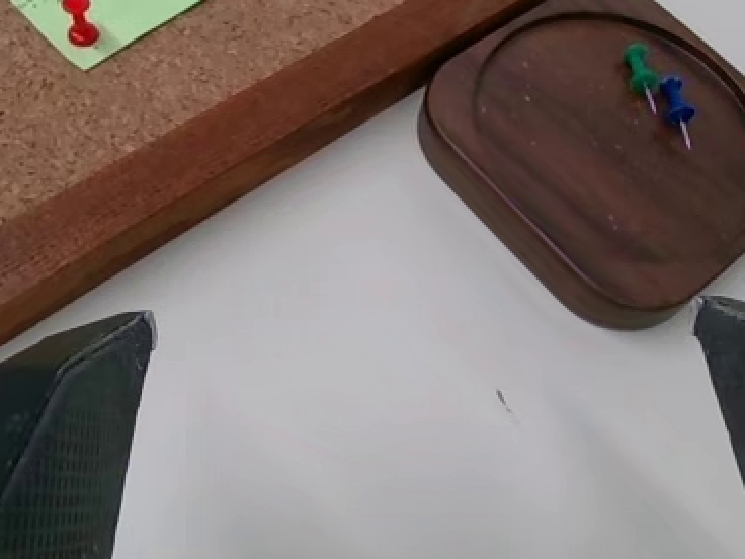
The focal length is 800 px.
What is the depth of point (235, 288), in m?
0.190
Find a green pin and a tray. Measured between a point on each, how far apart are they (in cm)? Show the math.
Green pin: pixel (644, 71), depth ≈ 21.9 cm
Tray: pixel (525, 156), depth ≈ 20.5 cm
Gap in the image plane ≈ 4.4 cm
Depth gap = 21.9 − 20.5 = 1.4 cm
Total distance = √(gap in the image plane² + depth gap²) = √(4.4² + 1.4²) = 4.6 cm
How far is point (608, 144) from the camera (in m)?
0.210
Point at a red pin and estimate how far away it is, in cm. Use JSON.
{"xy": [79, 19], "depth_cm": 19.7}
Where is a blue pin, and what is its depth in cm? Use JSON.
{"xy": [679, 102], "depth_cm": 21.5}
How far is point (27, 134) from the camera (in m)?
0.188
